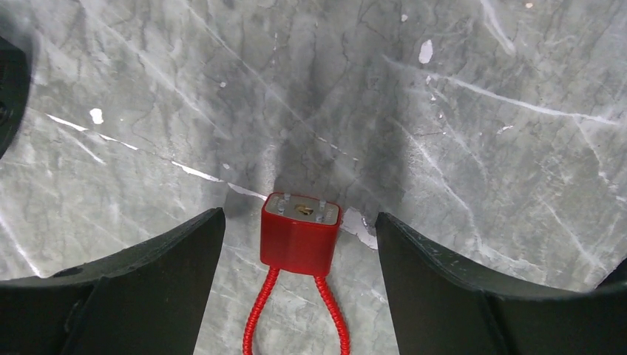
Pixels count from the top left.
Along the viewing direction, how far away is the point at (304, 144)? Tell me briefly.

From where the picture was taken, the point at (304, 144) is about 14.0 centimetres away.

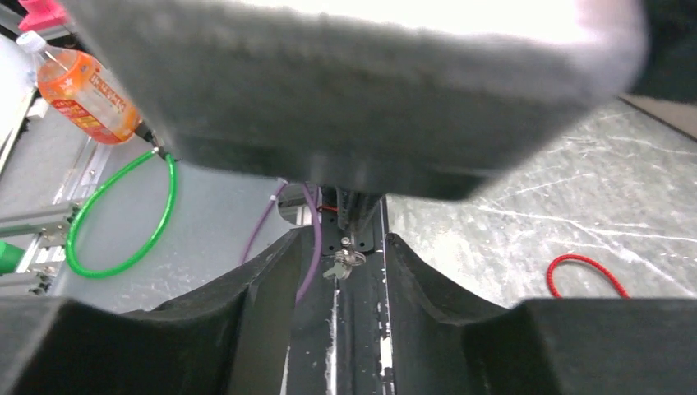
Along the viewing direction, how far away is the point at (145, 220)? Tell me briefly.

From where the picture was taken, the point at (145, 220) is about 55.7 centimetres away.

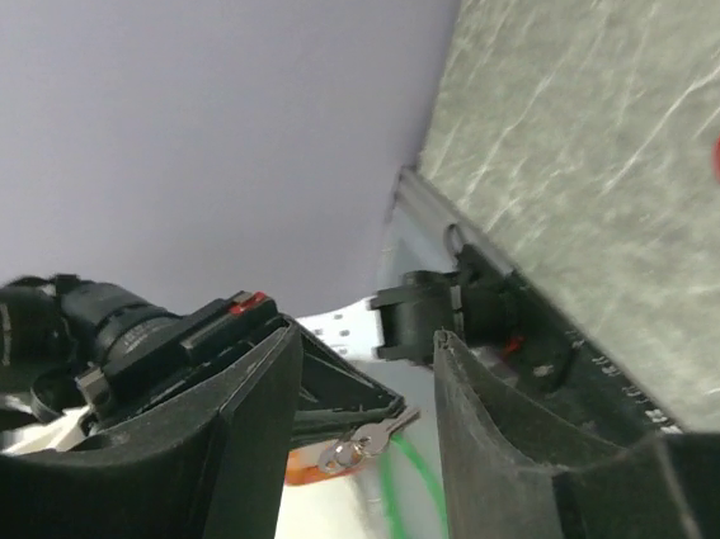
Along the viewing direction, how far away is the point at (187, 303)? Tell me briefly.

From where the picture was taken, the point at (187, 303) is about 79.0 centimetres away.

